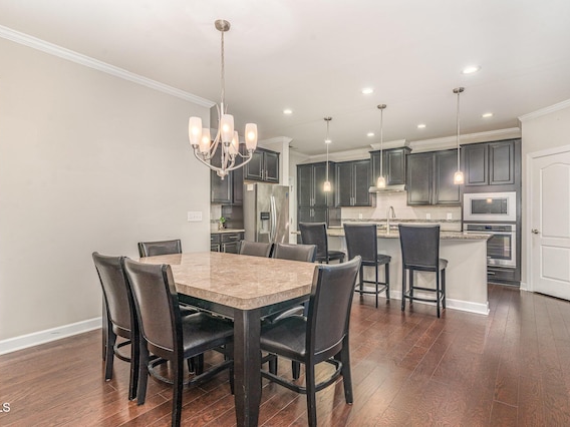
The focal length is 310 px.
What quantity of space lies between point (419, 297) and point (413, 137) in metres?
3.40

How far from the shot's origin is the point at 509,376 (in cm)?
217

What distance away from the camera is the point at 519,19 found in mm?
2340

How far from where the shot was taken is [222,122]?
2384 mm

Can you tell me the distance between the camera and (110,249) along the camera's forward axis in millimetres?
3356

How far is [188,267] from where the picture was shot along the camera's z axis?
229 cm

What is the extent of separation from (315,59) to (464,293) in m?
3.14

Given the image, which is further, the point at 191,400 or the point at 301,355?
the point at 191,400

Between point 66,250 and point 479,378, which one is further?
point 66,250

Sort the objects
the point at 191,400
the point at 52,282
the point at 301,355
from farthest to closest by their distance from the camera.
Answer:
the point at 52,282
the point at 191,400
the point at 301,355

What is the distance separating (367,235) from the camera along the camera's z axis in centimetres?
380

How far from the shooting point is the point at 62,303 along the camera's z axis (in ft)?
10.0

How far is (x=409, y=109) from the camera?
14.6ft

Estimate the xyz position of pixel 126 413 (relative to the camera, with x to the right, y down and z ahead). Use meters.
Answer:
(-0.91, 1.16, 1.86)

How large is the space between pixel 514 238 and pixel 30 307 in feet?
20.3

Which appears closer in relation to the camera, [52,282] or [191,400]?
[191,400]

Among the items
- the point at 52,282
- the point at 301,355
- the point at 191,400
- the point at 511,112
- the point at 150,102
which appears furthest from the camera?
the point at 511,112

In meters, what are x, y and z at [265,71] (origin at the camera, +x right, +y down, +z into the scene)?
(-0.20, -1.50, 3.33)

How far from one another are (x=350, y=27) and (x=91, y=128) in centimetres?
264

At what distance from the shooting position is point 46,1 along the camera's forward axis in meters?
2.32

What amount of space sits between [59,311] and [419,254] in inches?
146

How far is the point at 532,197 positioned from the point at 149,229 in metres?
5.32

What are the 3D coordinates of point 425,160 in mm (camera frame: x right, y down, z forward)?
(2695, -1005, 5881)
